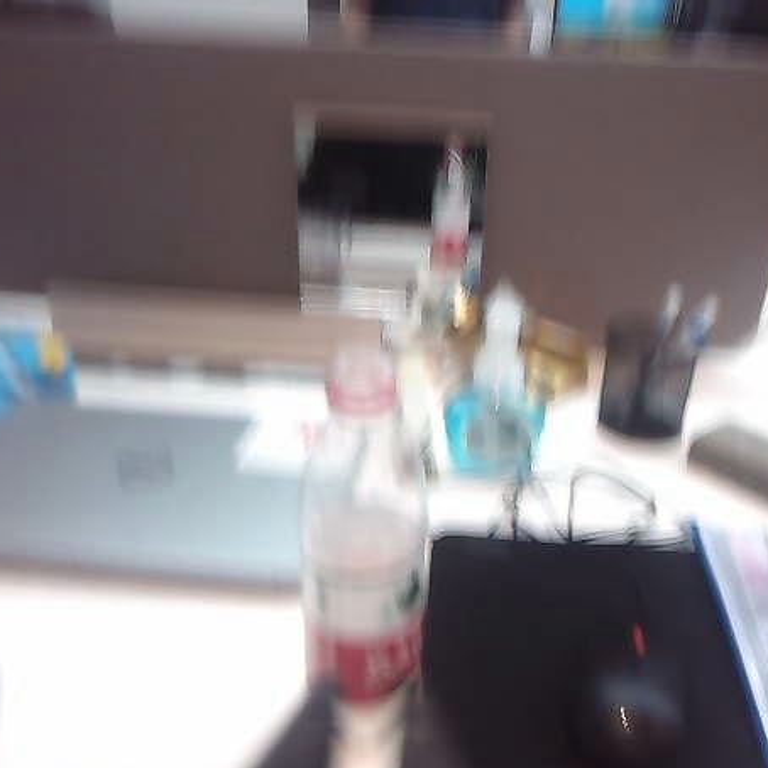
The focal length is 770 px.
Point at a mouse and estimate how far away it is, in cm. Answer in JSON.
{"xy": [626, 714], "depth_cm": 41.0}
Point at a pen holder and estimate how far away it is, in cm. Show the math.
Pixel: (645, 376)
Endpoints: (641, 437), (654, 323)
Size in the image = sqrt((654 - 641)^2 + (437 - 323)^2) = 115 px
True size: about 11.4 cm
Distance = focal length * true size / size in the image = 770 * 11.4 / 115 = 76.3 cm
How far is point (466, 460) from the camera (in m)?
0.662
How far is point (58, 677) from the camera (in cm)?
45.3
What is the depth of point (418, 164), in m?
0.801
